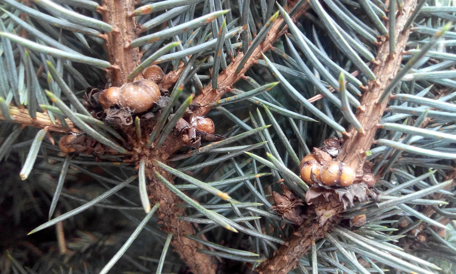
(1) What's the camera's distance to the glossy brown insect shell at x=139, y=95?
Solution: 0.044 m
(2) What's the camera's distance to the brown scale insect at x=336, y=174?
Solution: 0.046 m
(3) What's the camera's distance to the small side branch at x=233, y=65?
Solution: 0.060 m
